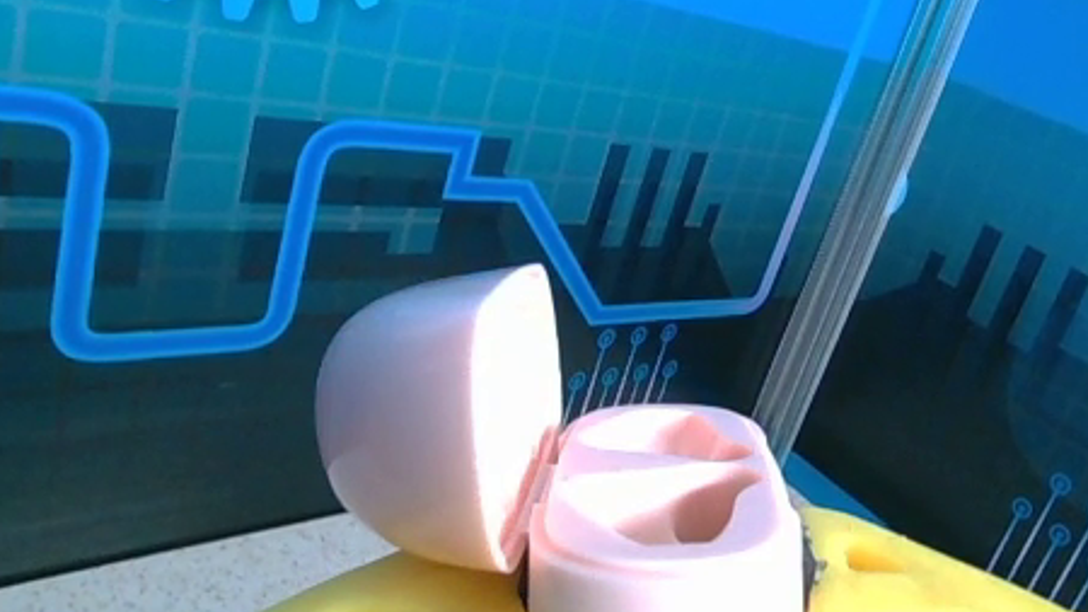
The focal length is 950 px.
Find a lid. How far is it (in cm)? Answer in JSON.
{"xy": [438, 385], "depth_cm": 6.8}
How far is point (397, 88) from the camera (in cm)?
57.0
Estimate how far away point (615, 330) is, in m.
0.794
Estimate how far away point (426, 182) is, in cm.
61.3
